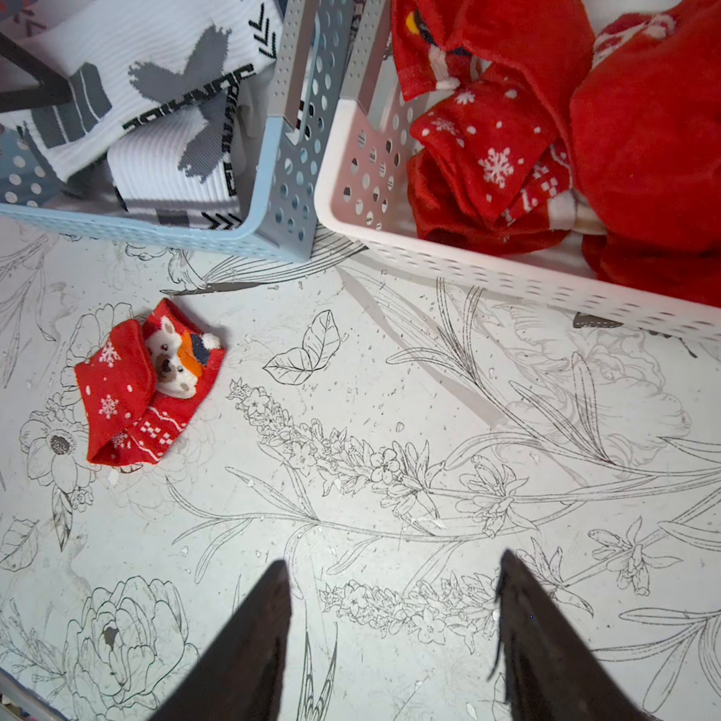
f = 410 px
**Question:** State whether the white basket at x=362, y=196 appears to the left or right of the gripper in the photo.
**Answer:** left

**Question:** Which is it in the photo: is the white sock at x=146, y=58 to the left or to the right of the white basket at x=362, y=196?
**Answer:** left

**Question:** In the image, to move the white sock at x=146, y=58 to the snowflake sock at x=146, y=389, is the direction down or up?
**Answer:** down

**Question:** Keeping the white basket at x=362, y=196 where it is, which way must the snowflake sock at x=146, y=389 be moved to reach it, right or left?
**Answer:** right

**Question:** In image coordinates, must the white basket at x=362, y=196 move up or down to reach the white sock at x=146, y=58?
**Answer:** up

